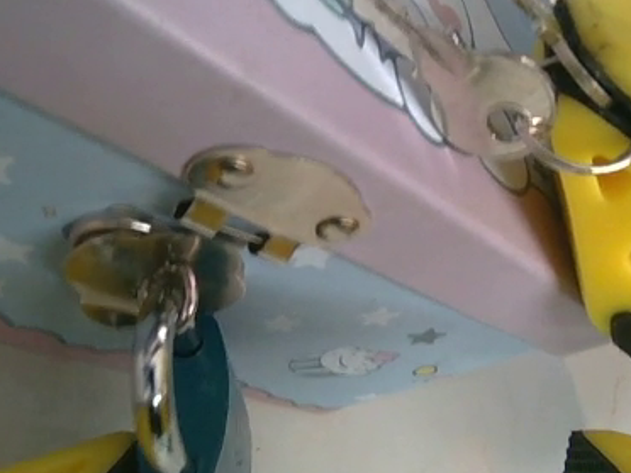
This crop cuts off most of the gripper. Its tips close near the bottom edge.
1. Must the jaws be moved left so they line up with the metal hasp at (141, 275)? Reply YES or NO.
YES
